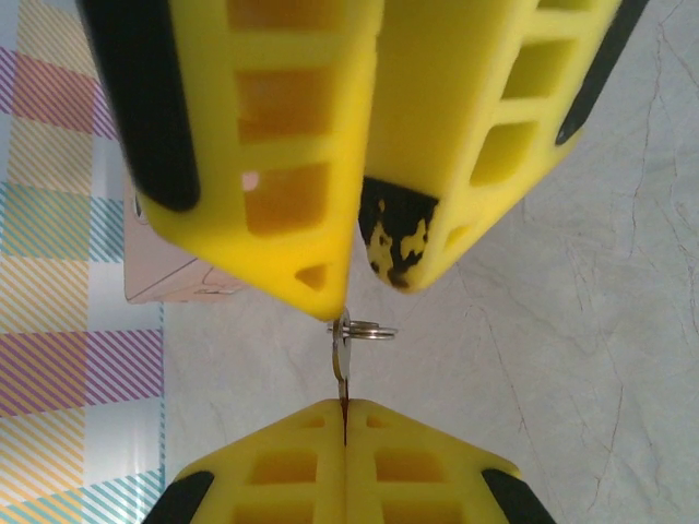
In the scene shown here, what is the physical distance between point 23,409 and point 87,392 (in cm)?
6.2

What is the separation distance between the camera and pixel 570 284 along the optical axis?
208 millimetres

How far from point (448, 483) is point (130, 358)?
56.8 centimetres

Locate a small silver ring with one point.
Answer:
(366, 330)

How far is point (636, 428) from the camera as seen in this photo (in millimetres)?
185

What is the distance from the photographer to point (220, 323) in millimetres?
444

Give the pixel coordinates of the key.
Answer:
(343, 366)

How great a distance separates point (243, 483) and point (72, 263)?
56.2 centimetres

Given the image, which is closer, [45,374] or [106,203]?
[45,374]

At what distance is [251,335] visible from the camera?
40.0cm

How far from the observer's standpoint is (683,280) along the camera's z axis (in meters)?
0.177

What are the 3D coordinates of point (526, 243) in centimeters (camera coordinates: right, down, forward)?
(9.7, -1.0, 22.5)

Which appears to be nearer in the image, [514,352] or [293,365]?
[514,352]

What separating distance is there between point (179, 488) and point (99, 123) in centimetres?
65.0

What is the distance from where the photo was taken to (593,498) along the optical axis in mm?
193

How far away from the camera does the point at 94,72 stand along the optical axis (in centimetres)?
59.4

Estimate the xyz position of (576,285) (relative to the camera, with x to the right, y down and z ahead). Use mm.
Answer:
(113, 11, 206)

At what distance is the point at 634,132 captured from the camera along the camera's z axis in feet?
0.636

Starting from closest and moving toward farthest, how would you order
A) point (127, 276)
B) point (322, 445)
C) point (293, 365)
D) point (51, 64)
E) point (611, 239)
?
1. point (322, 445)
2. point (611, 239)
3. point (293, 365)
4. point (127, 276)
5. point (51, 64)
